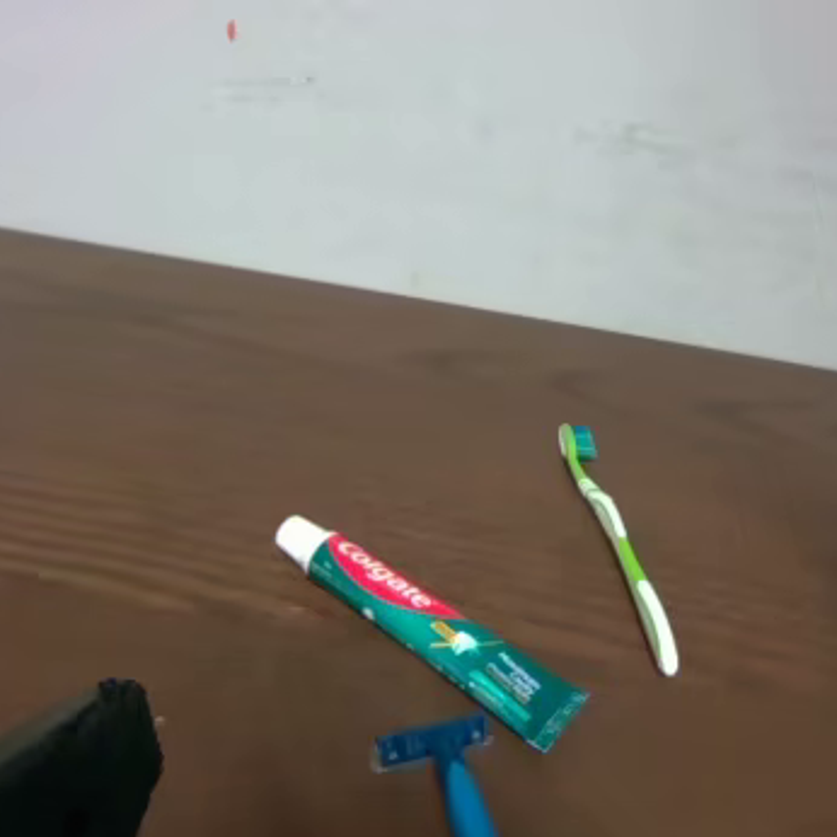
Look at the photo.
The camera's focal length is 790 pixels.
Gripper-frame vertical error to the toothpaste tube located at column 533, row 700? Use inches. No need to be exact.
The up/down offset of the toothpaste tube located at column 533, row 700 from the tool axis, in gripper coordinates, is 6 inches down.
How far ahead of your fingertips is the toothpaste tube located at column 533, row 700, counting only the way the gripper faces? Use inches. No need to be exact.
It's 6 inches.
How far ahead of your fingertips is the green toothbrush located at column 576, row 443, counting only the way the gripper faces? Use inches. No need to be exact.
It's 13 inches.
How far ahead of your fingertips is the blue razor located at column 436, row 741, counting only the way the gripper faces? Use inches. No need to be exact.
It's 5 inches.
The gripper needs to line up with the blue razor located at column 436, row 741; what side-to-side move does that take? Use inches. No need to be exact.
1 inch to the left or so.
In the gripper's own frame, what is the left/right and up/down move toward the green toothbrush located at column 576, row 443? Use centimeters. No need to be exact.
In the gripper's own frame, pointing the fingers straight at the green toothbrush located at column 576, row 443 calls for a shift of 4 centimeters to the right and 13 centimeters down.
